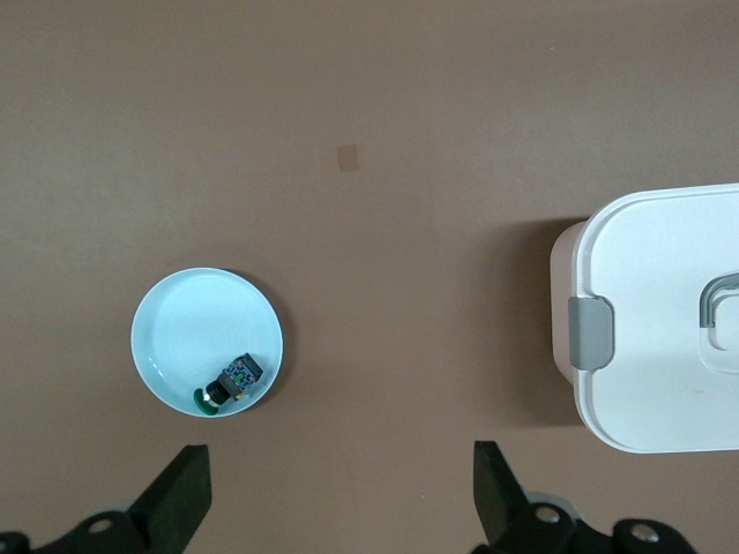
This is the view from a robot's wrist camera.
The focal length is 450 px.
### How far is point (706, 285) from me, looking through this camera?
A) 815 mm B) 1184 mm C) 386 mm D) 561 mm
C

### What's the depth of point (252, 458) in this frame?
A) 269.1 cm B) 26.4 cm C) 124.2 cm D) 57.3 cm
D

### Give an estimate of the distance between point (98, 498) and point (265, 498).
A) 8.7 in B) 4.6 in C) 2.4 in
A

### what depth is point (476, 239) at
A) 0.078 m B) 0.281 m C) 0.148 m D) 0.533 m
D

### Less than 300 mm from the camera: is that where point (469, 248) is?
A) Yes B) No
B

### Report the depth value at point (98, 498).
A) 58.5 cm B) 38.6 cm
A

